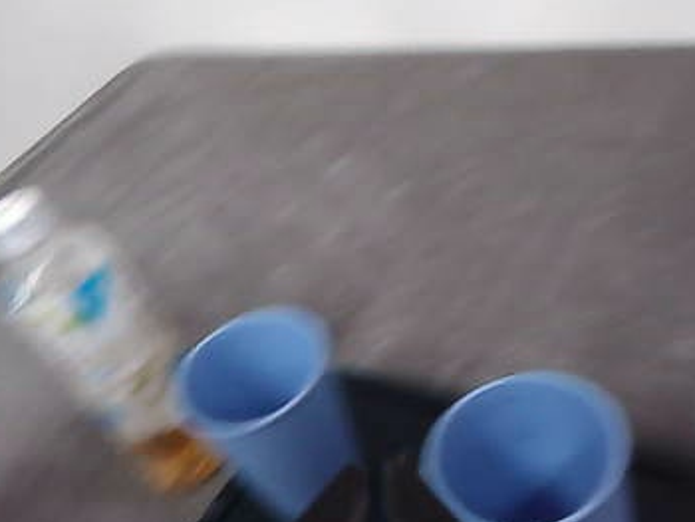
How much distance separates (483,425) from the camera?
0.392 metres

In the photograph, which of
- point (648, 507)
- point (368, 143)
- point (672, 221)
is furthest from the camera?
point (368, 143)

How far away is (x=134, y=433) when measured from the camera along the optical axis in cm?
50.5

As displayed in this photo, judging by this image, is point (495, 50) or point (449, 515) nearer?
point (449, 515)

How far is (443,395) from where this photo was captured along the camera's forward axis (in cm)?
52.1

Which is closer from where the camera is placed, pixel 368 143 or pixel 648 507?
pixel 648 507

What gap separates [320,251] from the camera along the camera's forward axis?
0.666m

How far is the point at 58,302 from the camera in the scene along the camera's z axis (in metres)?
0.442

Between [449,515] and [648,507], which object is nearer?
[449,515]

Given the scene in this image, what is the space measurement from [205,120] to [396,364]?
426mm

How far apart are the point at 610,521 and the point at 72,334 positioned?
0.889 ft

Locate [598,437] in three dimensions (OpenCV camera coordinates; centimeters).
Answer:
(10.4, 7.4, 36.9)

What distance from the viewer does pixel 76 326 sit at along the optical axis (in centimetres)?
45.1

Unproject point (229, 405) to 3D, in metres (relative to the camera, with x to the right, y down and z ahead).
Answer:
(-0.062, 0.077, 0.472)

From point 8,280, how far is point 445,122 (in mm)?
406

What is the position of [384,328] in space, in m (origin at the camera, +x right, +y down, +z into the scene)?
(0.024, 0.044, 0.581)

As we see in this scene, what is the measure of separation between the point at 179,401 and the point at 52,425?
220 mm

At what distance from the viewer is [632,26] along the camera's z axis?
721 millimetres

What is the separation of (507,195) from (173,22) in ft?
1.618

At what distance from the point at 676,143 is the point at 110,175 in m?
0.517

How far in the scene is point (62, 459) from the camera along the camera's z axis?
0.590 metres

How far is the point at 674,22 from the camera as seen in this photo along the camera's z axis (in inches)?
27.58

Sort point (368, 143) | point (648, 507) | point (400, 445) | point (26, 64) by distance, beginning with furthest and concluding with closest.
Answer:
point (26, 64)
point (368, 143)
point (400, 445)
point (648, 507)
